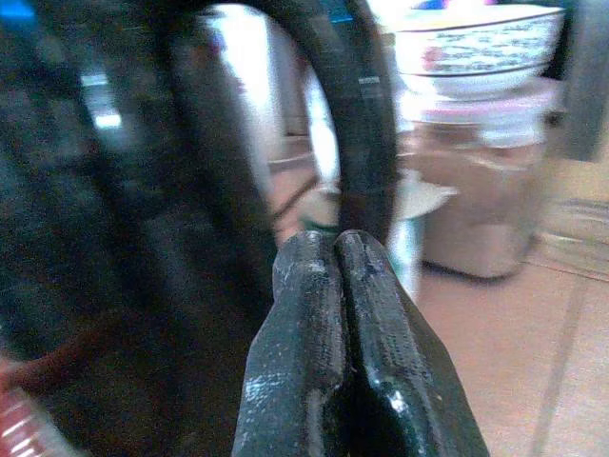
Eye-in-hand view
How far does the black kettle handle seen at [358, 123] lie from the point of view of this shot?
122 millimeters.
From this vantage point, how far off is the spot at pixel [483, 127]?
258 millimeters.
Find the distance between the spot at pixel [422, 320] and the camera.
65 millimeters.
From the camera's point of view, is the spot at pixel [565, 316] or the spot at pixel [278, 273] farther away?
The spot at pixel [565, 316].
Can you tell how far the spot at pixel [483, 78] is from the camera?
247 millimeters.
